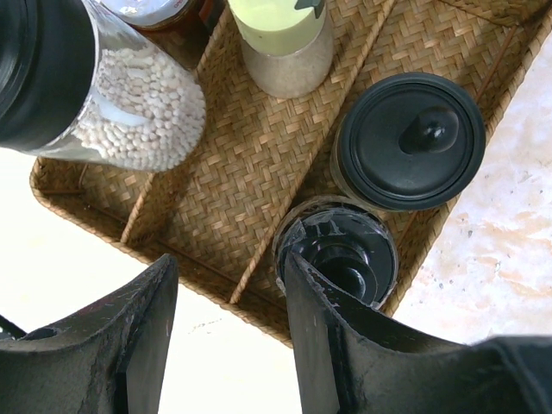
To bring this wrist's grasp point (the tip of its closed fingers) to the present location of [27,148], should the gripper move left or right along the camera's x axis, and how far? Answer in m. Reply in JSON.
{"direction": "left", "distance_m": 0.065}

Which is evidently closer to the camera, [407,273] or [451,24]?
[407,273]

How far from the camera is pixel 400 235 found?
0.275 m

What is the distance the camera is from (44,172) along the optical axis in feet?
0.815

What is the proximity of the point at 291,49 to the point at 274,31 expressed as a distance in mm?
23

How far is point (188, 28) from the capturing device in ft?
0.737

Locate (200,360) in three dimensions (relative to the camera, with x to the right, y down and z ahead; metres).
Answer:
(-0.063, 0.127, 0.304)

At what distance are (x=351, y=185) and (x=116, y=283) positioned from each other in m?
0.225

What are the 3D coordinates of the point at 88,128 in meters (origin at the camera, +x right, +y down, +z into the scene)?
(-0.066, -0.028, 0.126)

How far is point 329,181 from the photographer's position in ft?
0.937

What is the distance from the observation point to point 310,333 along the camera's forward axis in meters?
0.100

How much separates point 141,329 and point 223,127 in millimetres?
223

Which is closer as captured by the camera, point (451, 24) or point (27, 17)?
point (27, 17)

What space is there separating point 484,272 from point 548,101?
12.5 cm

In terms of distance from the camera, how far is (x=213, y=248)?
0.972 feet

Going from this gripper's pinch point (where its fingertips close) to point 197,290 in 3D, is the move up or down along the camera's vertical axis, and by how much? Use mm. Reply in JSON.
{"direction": "down", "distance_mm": 32}

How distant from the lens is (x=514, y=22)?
0.849 feet

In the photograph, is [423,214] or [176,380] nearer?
[423,214]

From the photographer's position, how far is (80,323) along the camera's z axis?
0.251 ft

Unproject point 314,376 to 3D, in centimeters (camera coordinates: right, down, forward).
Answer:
(1.0, 4.3, 9.6)

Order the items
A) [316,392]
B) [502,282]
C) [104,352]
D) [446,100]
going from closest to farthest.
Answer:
1. [104,352]
2. [316,392]
3. [446,100]
4. [502,282]

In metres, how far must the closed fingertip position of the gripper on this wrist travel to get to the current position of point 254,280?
0.148

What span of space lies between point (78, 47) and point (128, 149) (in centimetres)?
5.0

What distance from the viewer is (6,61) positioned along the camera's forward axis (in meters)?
0.098

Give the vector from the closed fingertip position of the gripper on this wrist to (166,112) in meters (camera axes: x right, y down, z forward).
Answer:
(-0.032, -0.064, 0.018)

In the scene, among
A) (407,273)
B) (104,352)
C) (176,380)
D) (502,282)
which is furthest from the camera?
(176,380)

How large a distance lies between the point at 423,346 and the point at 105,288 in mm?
303
